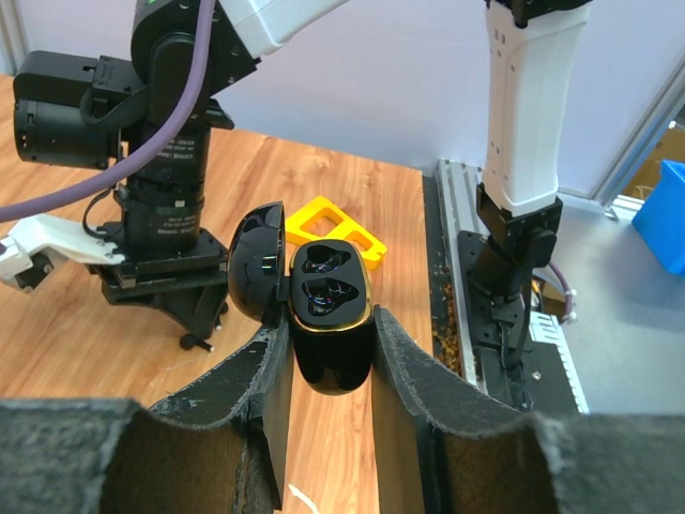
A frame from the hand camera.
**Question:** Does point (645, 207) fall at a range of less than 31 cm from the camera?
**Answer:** nope

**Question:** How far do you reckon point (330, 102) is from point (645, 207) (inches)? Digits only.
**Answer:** 21.3

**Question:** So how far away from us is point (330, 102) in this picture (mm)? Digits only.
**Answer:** 767

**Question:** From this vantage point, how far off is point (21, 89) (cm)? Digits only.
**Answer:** 27.9

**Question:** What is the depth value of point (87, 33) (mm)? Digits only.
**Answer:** 733

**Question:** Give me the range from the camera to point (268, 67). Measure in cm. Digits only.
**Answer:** 73.9

